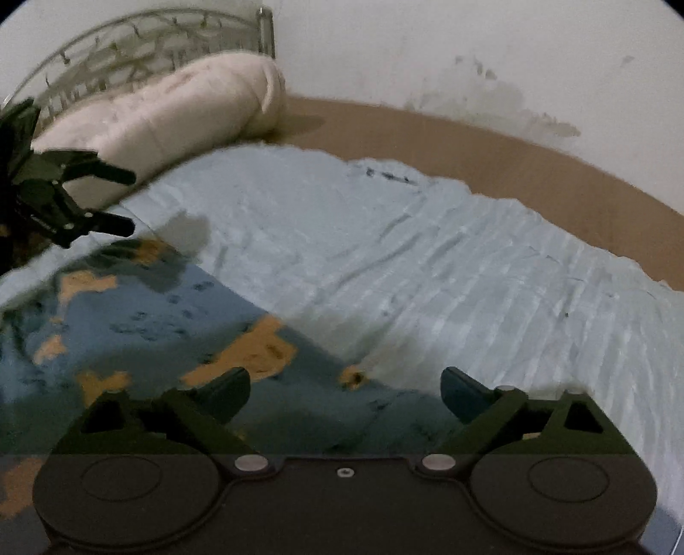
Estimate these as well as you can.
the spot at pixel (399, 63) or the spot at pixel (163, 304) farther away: the spot at pixel (399, 63)
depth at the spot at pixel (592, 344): 180 mm
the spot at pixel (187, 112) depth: 533 mm
